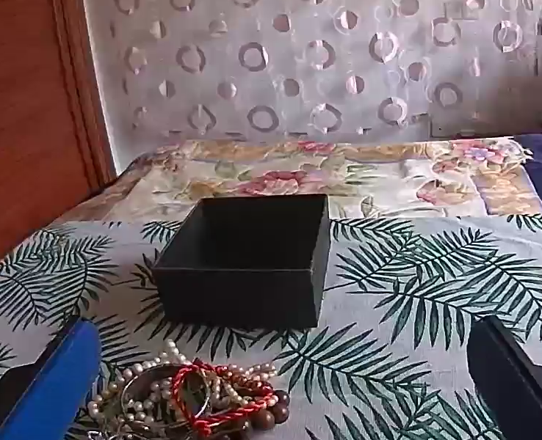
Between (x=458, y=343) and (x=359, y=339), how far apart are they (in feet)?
0.243

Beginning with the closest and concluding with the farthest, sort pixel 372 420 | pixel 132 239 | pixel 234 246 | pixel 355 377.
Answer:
1. pixel 372 420
2. pixel 355 377
3. pixel 234 246
4. pixel 132 239

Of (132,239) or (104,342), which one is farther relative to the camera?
(132,239)

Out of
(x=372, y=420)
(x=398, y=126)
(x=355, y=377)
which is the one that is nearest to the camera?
(x=372, y=420)

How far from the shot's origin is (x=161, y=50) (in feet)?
7.149

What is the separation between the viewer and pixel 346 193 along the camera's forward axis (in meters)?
1.211

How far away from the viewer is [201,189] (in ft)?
4.395

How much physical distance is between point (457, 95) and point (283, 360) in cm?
201.9

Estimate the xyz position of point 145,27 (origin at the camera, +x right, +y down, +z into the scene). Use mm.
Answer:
(-661, -990, 2133)

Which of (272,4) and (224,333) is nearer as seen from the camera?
(224,333)

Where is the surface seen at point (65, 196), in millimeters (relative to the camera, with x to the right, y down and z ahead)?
(-654, -67, 1338)

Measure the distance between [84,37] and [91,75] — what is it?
0.707 ft

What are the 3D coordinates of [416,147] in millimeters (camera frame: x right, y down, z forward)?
(483, -237, 1434)

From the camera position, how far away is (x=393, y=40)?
1956mm

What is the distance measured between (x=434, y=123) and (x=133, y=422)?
212.4cm

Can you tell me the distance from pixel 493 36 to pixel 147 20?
1723mm

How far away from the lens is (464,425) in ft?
0.779

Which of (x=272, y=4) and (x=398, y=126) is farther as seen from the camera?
(x=398, y=126)

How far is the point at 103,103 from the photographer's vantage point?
2.372m

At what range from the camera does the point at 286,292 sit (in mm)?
327

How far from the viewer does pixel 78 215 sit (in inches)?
46.07

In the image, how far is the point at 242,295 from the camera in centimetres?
33.5

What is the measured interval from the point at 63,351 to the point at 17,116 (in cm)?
124.4
